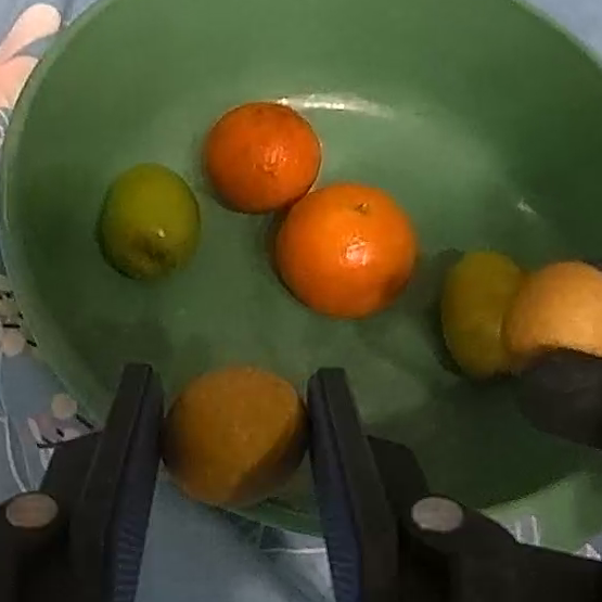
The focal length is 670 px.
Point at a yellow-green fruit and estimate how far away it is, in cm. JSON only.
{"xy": [474, 314], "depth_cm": 20.4}
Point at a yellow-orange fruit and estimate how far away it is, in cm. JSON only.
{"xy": [233, 434], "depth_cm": 10.4}
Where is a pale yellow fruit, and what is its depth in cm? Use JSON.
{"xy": [565, 320], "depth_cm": 11.5}
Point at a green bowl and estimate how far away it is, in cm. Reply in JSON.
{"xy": [457, 31], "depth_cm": 24.3}
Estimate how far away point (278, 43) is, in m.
0.253
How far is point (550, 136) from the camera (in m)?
0.233
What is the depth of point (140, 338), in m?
0.215
